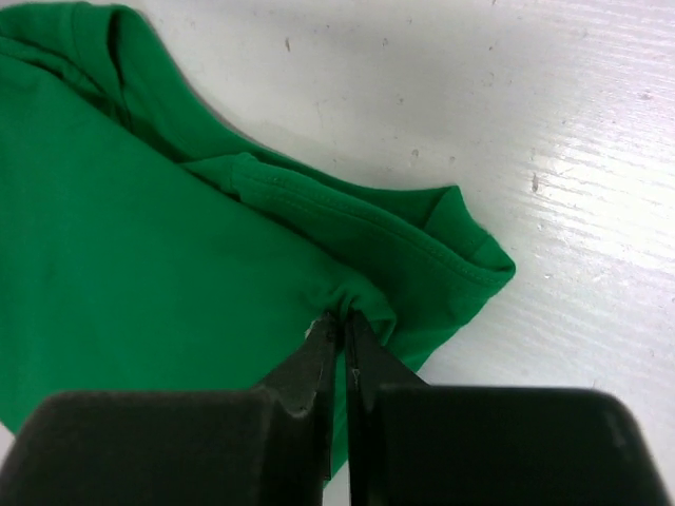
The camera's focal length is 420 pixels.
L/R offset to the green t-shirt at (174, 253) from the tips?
left by 7.1 centimetres

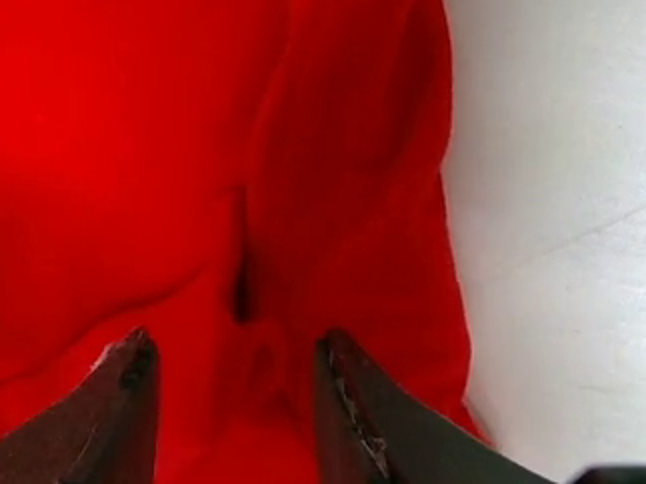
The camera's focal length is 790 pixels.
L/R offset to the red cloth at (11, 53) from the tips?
left by 5.4 centimetres

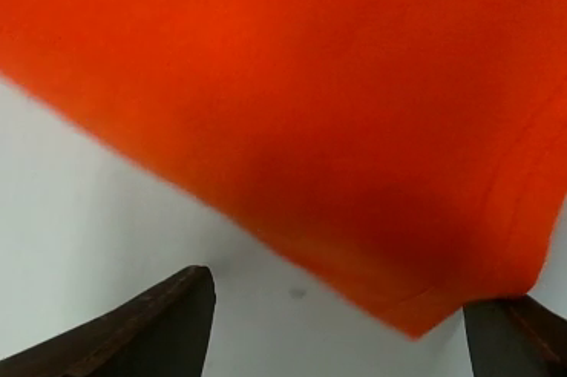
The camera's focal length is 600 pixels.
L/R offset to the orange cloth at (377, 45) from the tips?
right by 1.1 centimetres

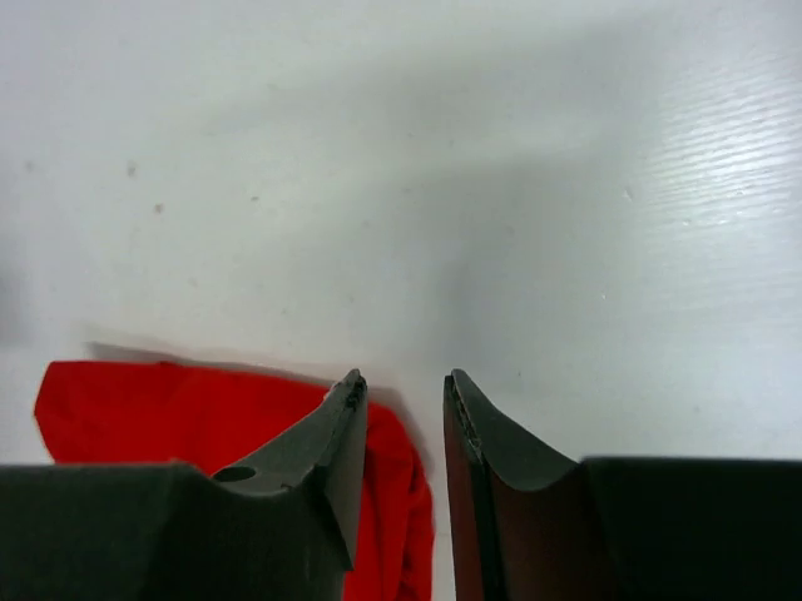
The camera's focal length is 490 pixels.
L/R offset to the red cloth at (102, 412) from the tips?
left by 18.8 centimetres

